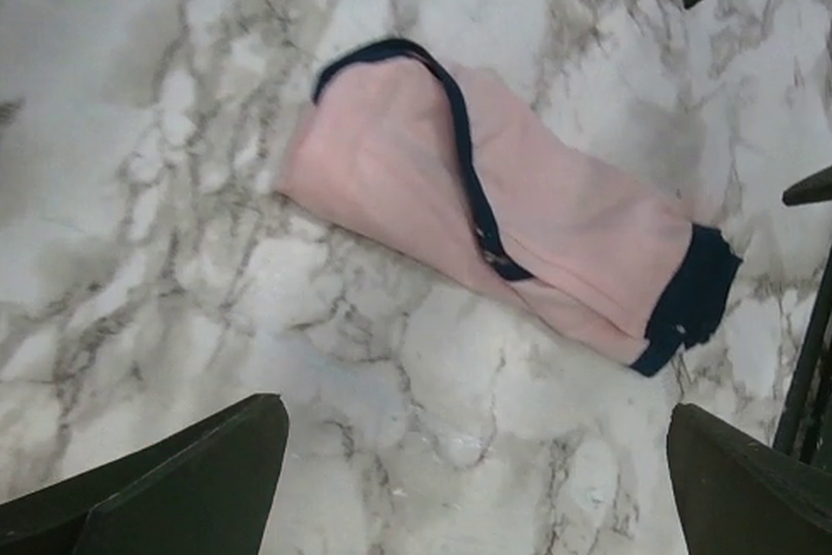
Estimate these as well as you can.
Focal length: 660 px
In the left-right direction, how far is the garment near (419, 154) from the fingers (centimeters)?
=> It comes to 2.9 cm to the left.
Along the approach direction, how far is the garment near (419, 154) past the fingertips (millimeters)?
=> That'd be 178 mm.
